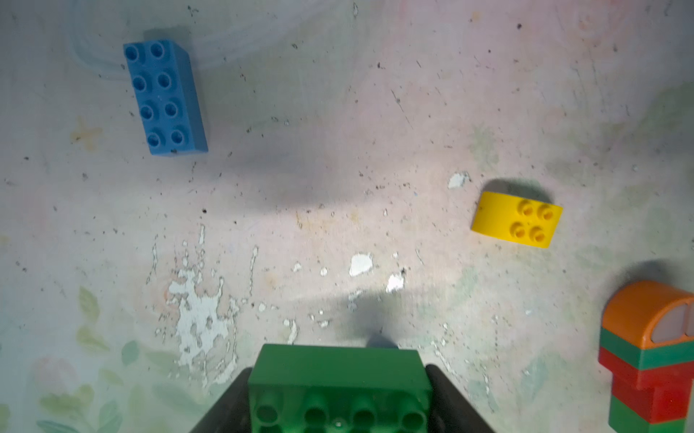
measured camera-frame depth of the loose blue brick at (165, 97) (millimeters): 164
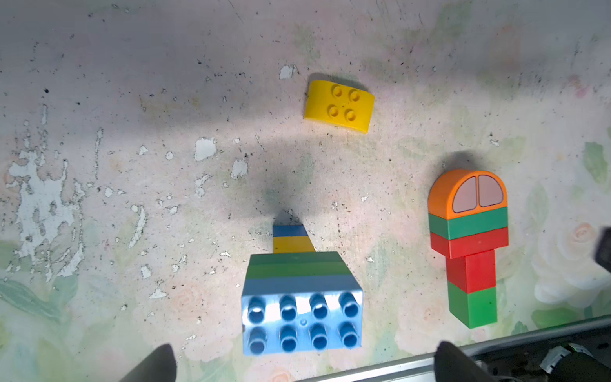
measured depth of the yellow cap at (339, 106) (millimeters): 237
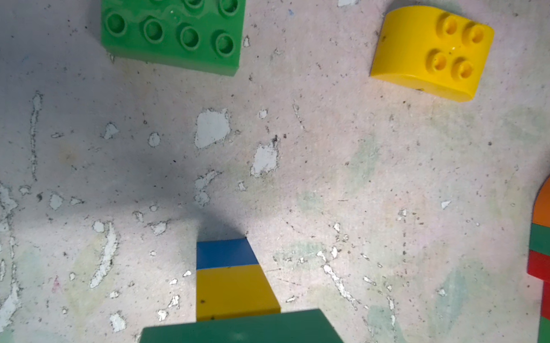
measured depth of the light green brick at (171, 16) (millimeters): 136
